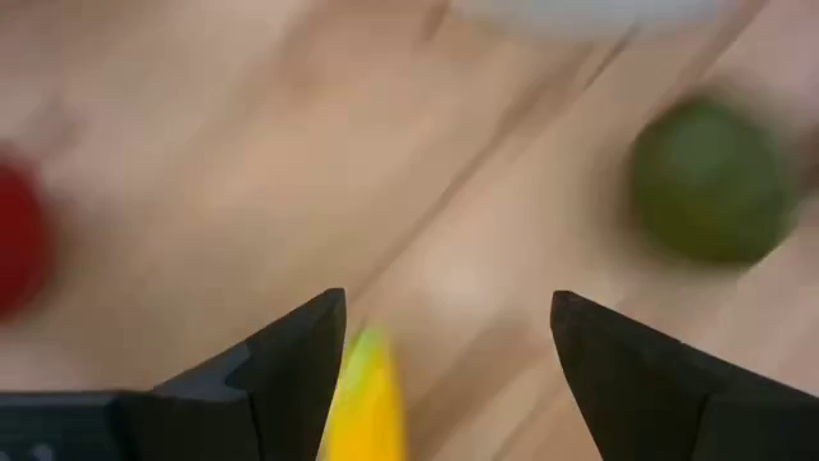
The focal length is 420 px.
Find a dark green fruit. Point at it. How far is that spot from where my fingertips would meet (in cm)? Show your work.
Where the fingertips would meet: at (451, 306), depth ≈ 11.0 cm
Dark green fruit: at (714, 183), depth ≈ 15.7 cm
Ahead = object depth - fingertip depth = 15.7 - 11.0 = 4.7 cm
Right of the fingertips ≈ 10.5 cm
Down from the fingertips ≈ -3.8 cm
Straight-line distance = √(ahead² + right² + down²) = √(4.7² + 10.5² + (-3.8)²) = 12.1 cm
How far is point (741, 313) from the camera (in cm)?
20.9
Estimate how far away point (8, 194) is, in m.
0.156
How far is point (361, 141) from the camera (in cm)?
19.4
